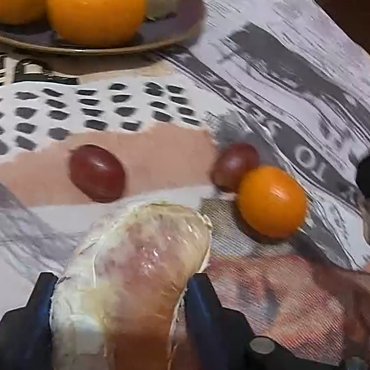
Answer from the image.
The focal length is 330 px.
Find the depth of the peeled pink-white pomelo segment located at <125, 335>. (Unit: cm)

Looks like 9.0 cm.

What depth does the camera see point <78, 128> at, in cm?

I'd estimate 16.2 cm.

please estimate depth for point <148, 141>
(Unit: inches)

6.6 in or so.

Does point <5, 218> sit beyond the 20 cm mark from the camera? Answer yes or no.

No

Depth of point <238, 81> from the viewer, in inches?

9.2 in, roughly.

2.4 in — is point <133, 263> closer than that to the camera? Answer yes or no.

No

